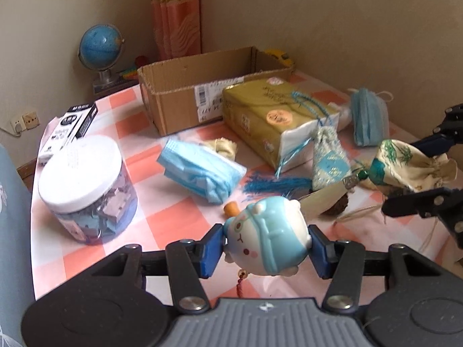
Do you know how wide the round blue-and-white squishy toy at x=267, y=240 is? around 4.6 centimetres
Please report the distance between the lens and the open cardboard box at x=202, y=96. around 32.6 centimetres
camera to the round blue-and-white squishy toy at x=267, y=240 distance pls around 12.4 centimetres
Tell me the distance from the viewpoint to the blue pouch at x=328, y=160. around 25.8 centimetres
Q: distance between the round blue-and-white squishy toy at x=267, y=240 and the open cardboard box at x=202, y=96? around 26.0 centimetres
